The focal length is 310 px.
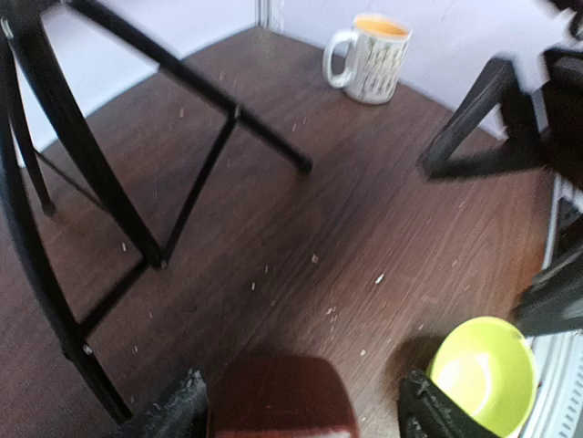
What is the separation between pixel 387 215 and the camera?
0.340 m

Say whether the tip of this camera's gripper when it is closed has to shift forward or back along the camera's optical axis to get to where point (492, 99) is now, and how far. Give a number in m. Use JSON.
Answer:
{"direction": "forward", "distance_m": 0.029}

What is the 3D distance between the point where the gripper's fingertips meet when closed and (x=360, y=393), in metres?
0.182

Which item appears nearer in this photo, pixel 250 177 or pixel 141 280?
pixel 141 280

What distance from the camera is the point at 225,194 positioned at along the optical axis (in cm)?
34.3

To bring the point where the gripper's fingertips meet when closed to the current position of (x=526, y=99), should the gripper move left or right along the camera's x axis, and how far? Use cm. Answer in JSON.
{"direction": "right", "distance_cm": 11.9}

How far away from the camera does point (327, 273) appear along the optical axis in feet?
0.985

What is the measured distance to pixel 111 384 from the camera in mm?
139

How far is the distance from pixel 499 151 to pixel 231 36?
2.053ft

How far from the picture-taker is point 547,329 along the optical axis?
0.066 meters

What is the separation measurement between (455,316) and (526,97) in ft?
0.754

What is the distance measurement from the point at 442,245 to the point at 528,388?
0.184 metres

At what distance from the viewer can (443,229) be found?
0.336 m

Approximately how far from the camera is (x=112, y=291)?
0.185 metres

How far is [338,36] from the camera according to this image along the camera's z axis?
1.202 ft

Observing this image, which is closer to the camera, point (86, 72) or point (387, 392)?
point (387, 392)

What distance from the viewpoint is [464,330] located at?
0.750 ft

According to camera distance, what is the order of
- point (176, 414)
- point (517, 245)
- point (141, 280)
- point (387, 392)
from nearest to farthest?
1. point (176, 414)
2. point (387, 392)
3. point (141, 280)
4. point (517, 245)

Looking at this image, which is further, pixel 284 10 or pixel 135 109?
pixel 284 10

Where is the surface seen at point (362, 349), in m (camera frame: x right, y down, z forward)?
(0.058, 0.110, 0.262)

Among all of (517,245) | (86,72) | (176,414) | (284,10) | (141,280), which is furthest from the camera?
(284,10)

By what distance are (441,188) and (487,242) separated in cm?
9.2

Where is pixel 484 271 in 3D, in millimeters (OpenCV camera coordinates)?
(214, 50, 309)

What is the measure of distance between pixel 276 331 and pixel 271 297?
0.108ft

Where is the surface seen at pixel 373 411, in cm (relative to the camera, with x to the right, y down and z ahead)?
(6.6, 16.0, 23.2)

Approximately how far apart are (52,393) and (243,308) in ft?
0.742

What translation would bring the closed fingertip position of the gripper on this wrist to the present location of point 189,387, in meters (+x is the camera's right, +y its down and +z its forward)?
(-0.036, -0.003, -0.009)
